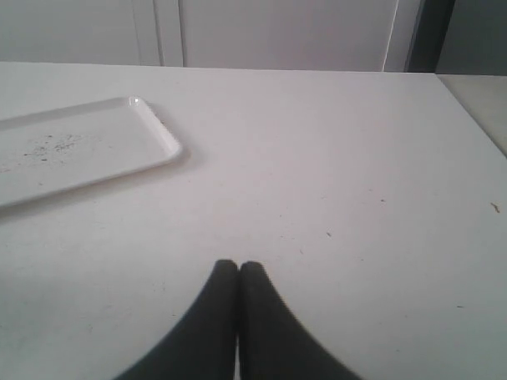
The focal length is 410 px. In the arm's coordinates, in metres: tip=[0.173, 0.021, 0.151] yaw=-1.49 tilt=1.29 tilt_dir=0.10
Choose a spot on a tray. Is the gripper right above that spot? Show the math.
Tray: at (32, 156)
Where the gripper would land: below the image
Offset right in the image ≈ -0.242 m
Offset up in the image ≈ 0.325 m
Image right, in the arm's axes = (cos(yaw), sin(yaw)) = (cos(-1.49), sin(-1.49)) = (0.081, -0.997)
Image up, in the arm's axes = (-sin(yaw), cos(yaw)) = (0.997, 0.081)
Move = offset right · image right + offset up · image up = -0.242 · (0.081, -0.997) + 0.325 · (0.997, 0.081) = (0.304, 0.268) m
Target = tip + move = (0.173, 0.021) + (0.304, 0.268) = (0.477, 0.289) m
Distance to move = √(0.304² + 0.268²) = 0.405 m
Lined up (within 0.02 m)? 0.405 ≥ 0.02, so no
